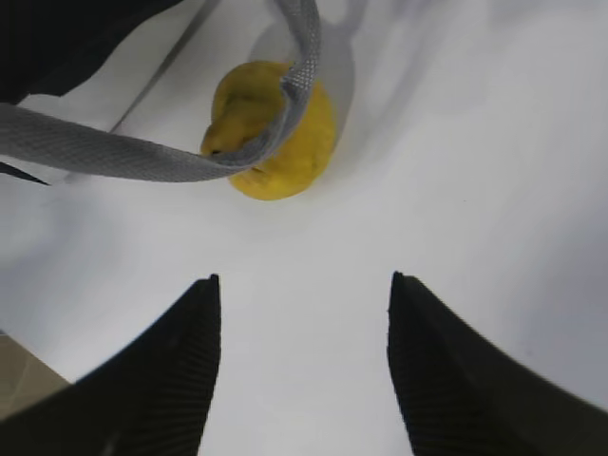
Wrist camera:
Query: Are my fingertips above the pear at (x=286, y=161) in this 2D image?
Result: no
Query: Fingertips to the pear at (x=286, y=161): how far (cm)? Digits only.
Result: 12.9
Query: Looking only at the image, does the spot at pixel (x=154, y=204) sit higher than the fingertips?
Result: yes
